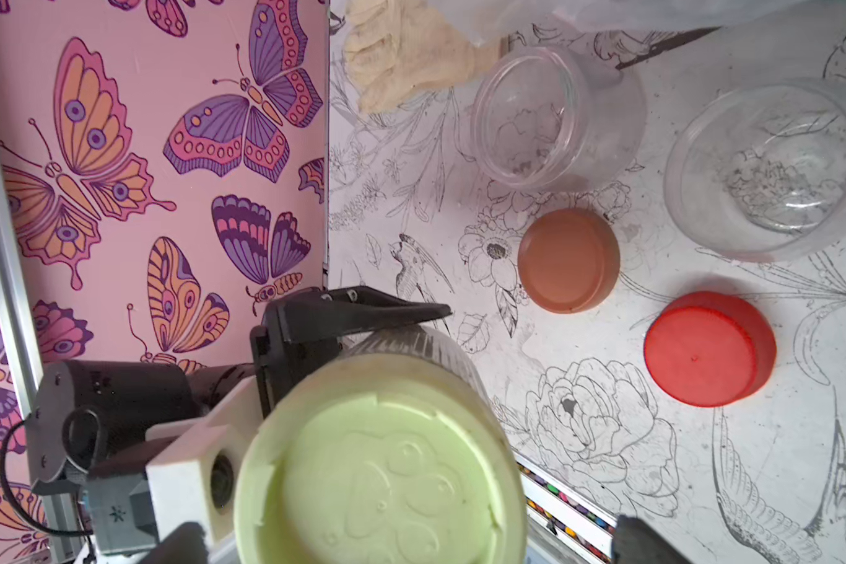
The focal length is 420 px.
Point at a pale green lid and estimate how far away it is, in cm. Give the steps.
Pixel: (383, 513)
Edge pixels: (234, 520), (523, 506)
Size in the image = sqrt((523 - 234)^2 + (520 - 506)^2) = 289 px
Real size: about 7.9 cm
Distance = focal length * real size / size in the image = 420 * 7.9 / 289 = 11.5 cm
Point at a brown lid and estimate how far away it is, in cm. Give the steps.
Pixel: (568, 252)
Edge pixels: (517, 260), (619, 260)
Size in the image = 619 - 517 = 102 px
Real size: about 8.3 cm
Distance = focal length * real size / size in the image = 420 * 8.3 / 102 = 34.2 cm
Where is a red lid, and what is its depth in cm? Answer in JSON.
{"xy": [709, 340], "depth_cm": 26.8}
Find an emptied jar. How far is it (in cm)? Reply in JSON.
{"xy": [560, 108], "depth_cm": 24.8}
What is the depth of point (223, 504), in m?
0.16
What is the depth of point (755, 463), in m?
0.28
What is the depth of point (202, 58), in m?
0.56
